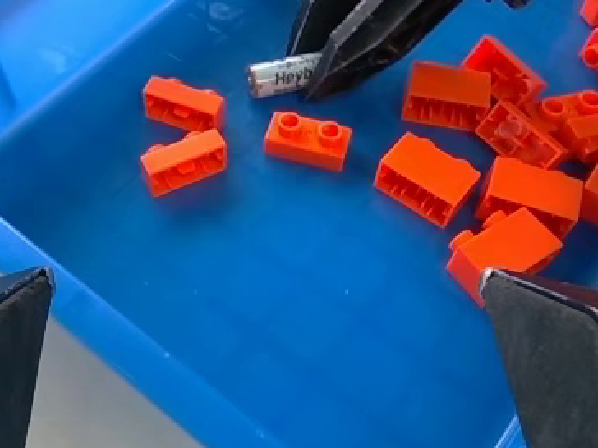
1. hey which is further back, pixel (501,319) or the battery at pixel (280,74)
the battery at pixel (280,74)
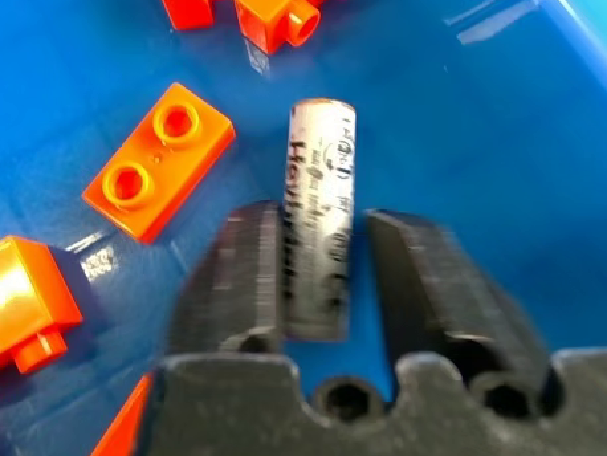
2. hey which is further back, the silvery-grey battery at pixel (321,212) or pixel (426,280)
the silvery-grey battery at pixel (321,212)
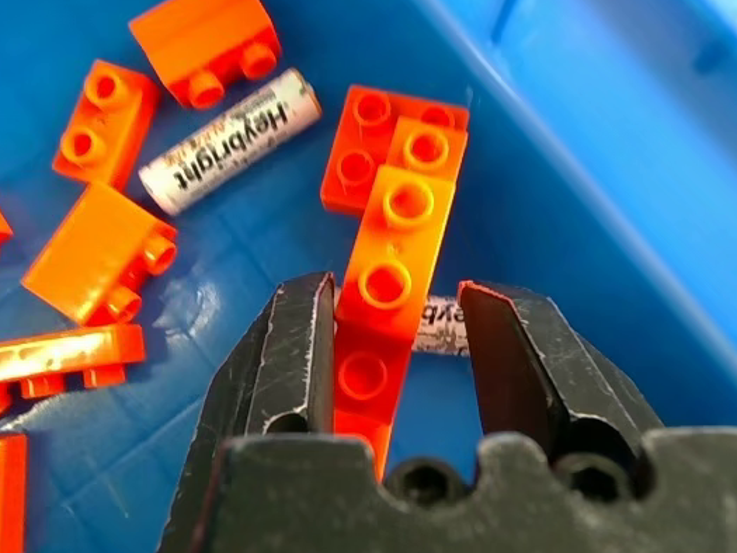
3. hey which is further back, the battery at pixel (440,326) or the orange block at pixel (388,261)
the battery
